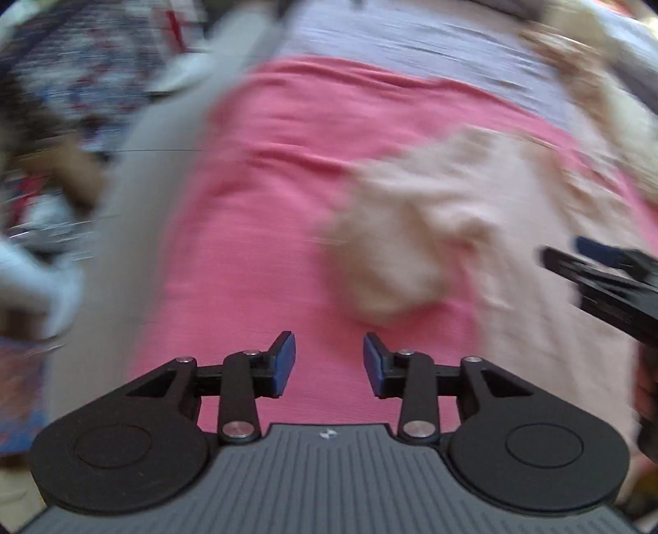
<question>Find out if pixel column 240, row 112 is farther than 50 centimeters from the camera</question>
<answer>No.</answer>
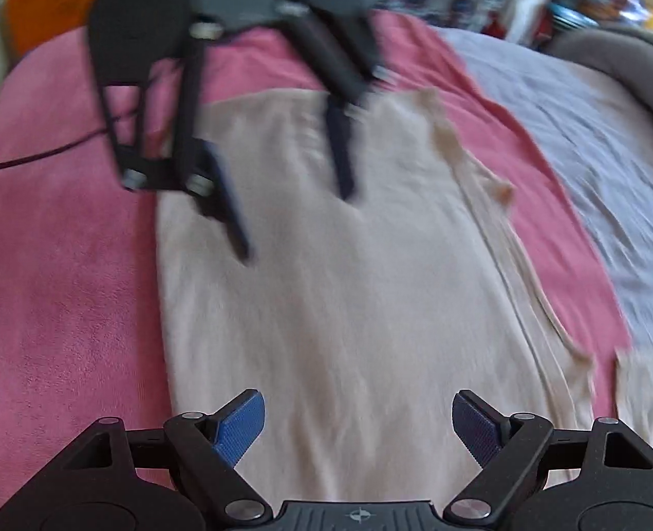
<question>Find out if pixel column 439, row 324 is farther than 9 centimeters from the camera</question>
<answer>Yes.</answer>
